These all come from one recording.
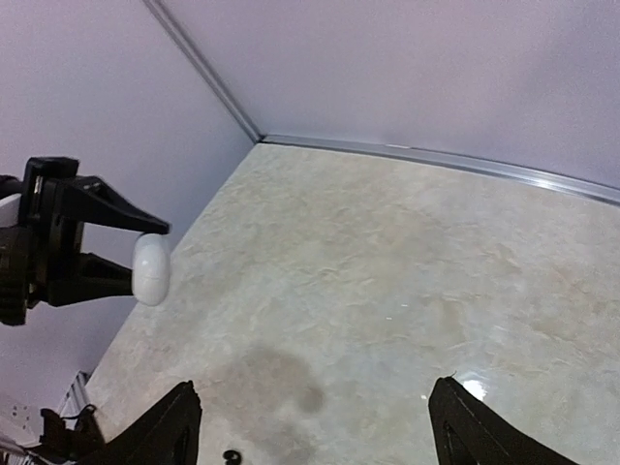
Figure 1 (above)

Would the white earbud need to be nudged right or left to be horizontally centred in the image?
right
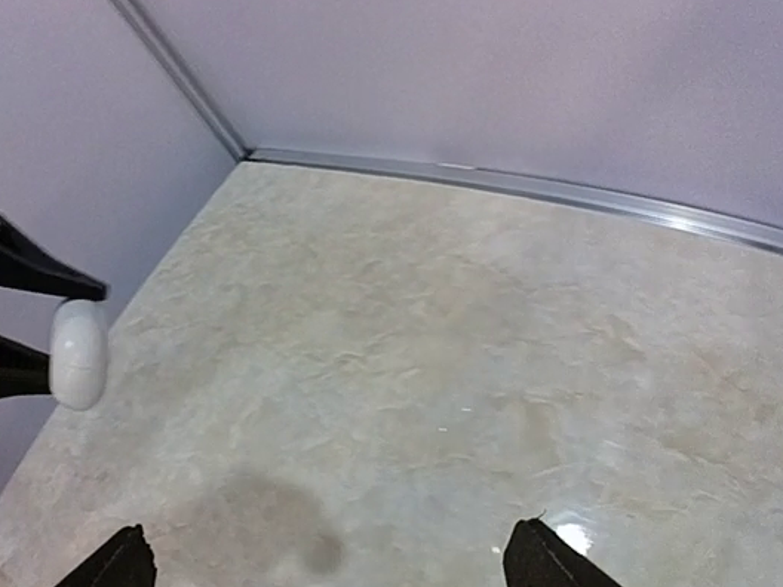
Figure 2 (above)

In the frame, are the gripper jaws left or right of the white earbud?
right
